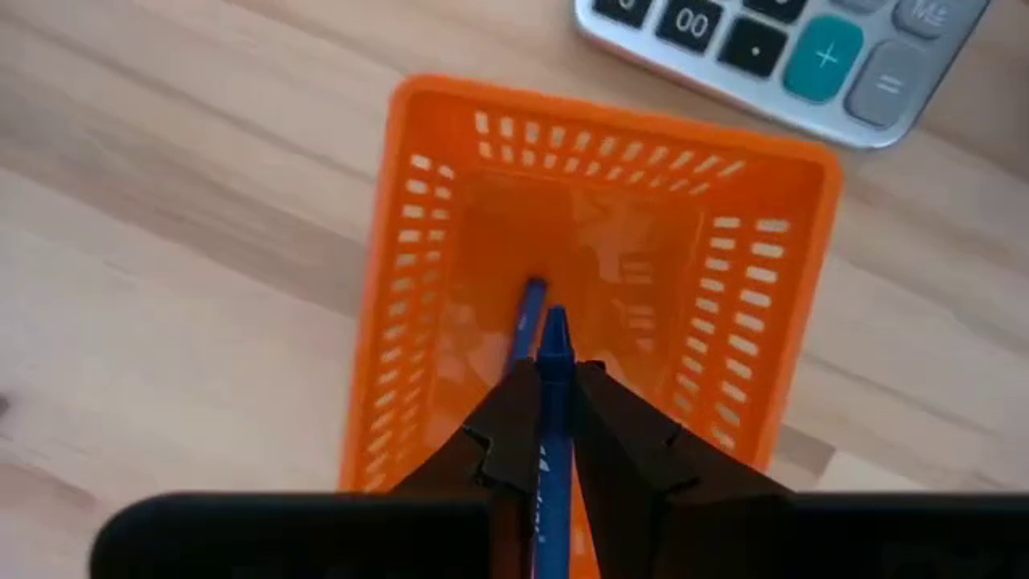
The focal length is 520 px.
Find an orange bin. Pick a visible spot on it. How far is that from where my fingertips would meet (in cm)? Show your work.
Where the fingertips would meet: pixel (561, 382), depth ~ 10.9 cm
Orange bin: pixel (415, 328), depth ~ 16.6 cm
Ahead = object depth - fingertip depth = 16.6 - 10.9 = 5.7 cm
Right of the fingertips ~ -4.1 cm
Down from the fingertips ~ -0.7 cm
Straight-line distance = sqrt(ahead**2 + right**2 + down**2) = sqrt(5.7**2 + (-4.1)**2 + (-0.7)**2) = 7.1 cm
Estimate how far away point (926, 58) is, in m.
0.161
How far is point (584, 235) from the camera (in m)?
0.185
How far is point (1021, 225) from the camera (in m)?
0.184
